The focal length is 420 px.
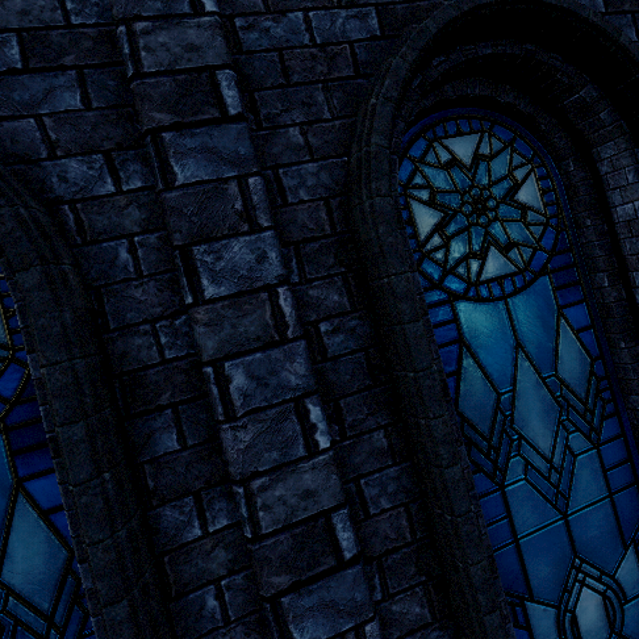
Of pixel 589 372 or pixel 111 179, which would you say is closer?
pixel 111 179

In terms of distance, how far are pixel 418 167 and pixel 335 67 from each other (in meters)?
0.78

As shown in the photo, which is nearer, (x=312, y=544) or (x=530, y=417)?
(x=312, y=544)

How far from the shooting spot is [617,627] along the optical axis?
2.63 meters

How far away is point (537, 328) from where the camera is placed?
8.33 ft

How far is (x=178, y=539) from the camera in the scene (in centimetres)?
181

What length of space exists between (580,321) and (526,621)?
1789mm

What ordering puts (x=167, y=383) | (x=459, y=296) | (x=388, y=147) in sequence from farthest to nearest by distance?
(x=459, y=296) > (x=167, y=383) > (x=388, y=147)

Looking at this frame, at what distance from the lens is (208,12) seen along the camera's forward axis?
1.75 meters

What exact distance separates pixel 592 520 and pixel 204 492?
7.70 ft

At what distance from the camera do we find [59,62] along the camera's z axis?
1720 millimetres

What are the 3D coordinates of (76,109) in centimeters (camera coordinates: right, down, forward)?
(-99, -87, 173)

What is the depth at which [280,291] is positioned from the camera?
5.93 ft

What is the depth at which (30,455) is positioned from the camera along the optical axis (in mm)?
2091

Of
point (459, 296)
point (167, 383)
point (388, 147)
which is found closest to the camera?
point (388, 147)

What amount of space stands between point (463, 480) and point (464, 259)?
128cm

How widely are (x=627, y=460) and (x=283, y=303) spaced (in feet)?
8.17

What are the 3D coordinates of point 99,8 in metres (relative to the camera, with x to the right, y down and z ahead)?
(-0.93, -1.32, 1.74)

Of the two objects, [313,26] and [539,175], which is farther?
[539,175]

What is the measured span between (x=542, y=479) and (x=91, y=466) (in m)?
2.39

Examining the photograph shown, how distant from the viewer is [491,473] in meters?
2.48

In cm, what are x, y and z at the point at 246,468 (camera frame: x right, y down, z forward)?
(-28, 59, 179)

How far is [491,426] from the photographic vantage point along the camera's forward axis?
248 centimetres
